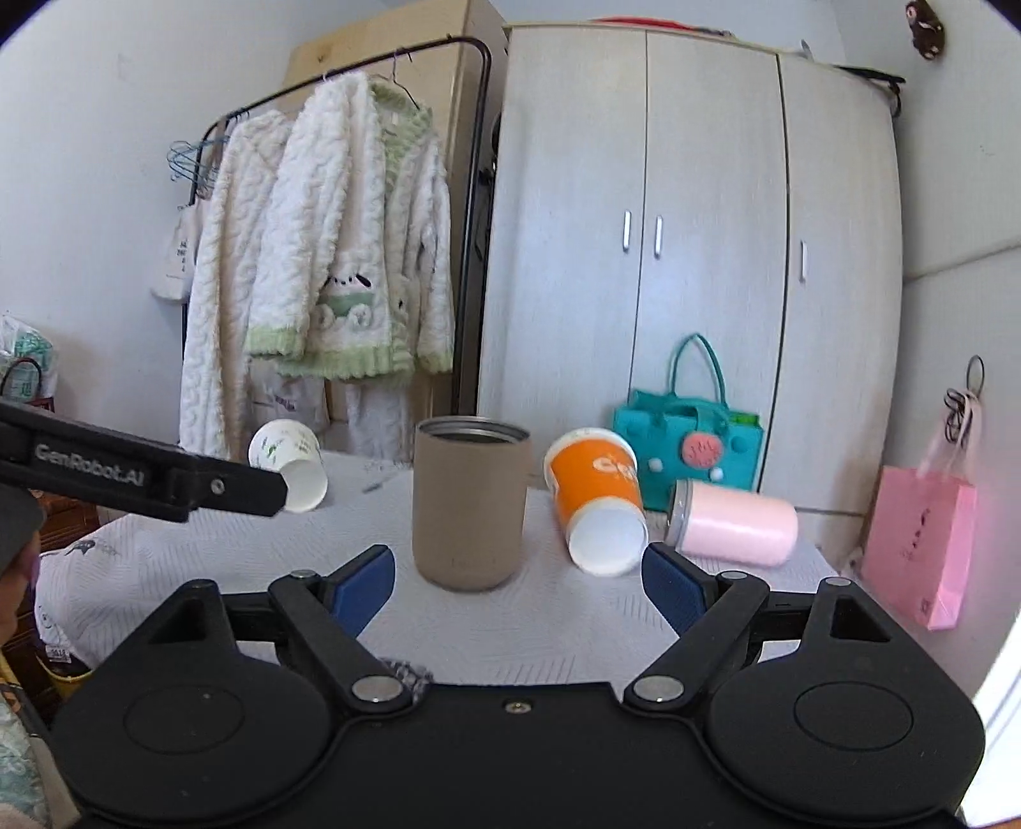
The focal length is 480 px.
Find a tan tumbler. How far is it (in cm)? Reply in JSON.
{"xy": [473, 464], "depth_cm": 27.6}
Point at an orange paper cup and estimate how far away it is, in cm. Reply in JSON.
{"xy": [590, 467], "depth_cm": 38.3}
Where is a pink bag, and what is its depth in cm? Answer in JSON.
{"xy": [912, 568], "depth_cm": 64.8}
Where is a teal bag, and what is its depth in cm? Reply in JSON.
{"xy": [696, 439], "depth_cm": 83.5}
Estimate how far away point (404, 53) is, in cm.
77.5
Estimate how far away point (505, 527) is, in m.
0.30
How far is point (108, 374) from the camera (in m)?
1.00
